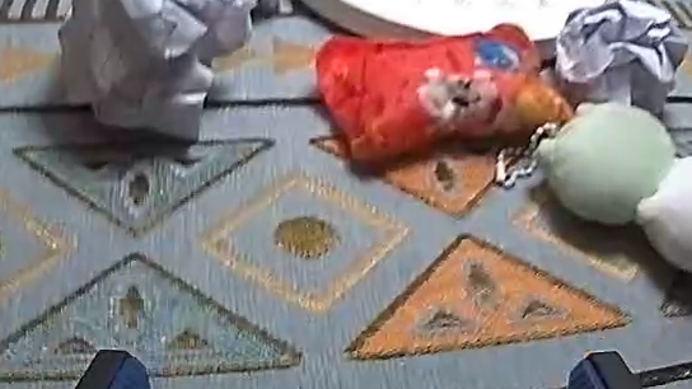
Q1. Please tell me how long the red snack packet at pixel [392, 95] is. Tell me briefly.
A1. Around 3.1 inches, longest side.

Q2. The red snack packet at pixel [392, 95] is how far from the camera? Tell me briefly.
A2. Looks like 10.0 inches.

